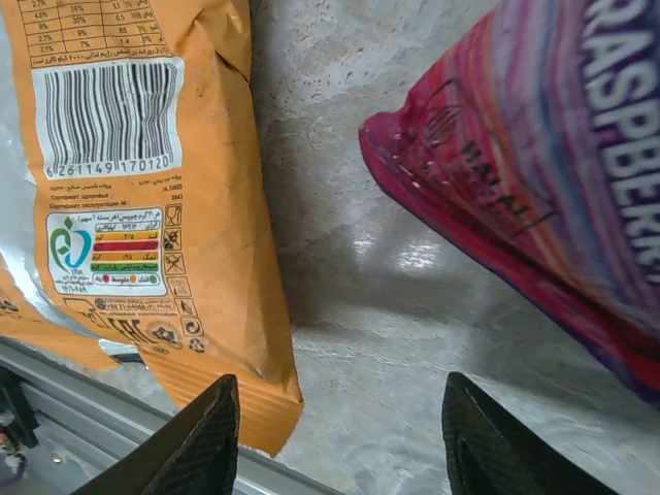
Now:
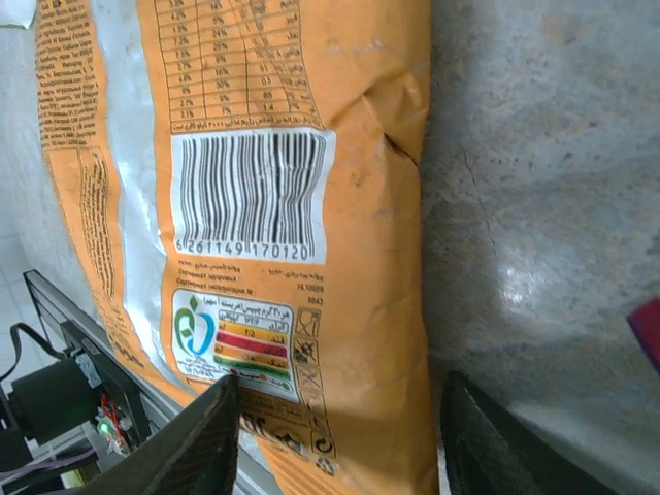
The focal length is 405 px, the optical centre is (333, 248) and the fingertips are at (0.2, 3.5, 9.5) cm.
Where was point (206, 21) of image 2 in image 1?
out of view
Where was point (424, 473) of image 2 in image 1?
[276, 327]
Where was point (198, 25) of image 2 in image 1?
out of view
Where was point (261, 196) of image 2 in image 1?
[125, 120]
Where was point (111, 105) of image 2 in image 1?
out of view
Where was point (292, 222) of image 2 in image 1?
[153, 138]
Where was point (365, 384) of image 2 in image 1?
[220, 256]
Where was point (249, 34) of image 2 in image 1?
out of view
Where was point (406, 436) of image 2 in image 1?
[257, 294]
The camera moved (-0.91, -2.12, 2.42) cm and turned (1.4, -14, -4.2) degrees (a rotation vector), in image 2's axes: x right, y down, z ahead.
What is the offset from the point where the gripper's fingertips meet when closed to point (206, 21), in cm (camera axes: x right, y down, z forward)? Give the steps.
In image 1: out of view, so can't triangulate
Depth: about 8.7 cm
Right of the camera = (x - centre x) * depth / focal length = (206 - 333) * 8.7 / 405 = -2.7 cm
Down from the camera = (y - centre y) * depth / focal length = (21 - 248) * 8.7 / 405 = -4.9 cm
From the fingertips = (right, down, depth) - fingertips = (-2.7, -4.9, 8.7) - (0.2, 3.5, 9.5) = (-2.9, -8.4, -0.8) cm
If I closed now, would that point be between the fingertips? no
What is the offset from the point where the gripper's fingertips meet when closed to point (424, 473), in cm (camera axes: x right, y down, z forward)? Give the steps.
In image 1: (276, 327)
Lens distortion: small
Without the rotation = (276, 327) rotated by (-1.4, 14, 4.2) degrees = (369, 336)
Parallax in y = 336 - 473 = -137 px
Pixels from centre = 336 - 248 = 88 px
Depth = (focal length * move down - pixels from centre * move ahead) / parallax = (405 * (-2.12) - 88 * 2.42) / (-137) = (-858.6 - 212.96) / (-137) = -1071.56 / (-137) = 7.8 cm
Right of the camera = (x - centre x) * depth / focal length = (424 - 333) * 7.8 / 405 = 1.8 cm
Down from the camera = (y - centre y) * depth / focal length = (473 - 248) * 7.8 / 405 = 4.3 cm
From the fingertips = (right, down, depth) - fingertips = (1.8, 4.3, 7.8) - (0.2, 3.5, 9.5) = (1.6, 0.8, -1.7) cm
If I closed now, would that point be between the fingertips? yes
